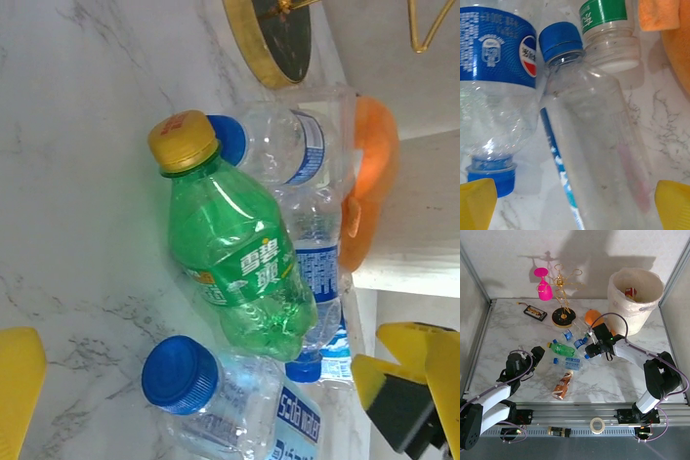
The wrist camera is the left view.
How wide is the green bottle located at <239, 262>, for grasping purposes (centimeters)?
Roughly 5.8 centimeters.
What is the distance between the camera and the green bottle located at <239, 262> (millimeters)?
Roughly 188 millimeters.
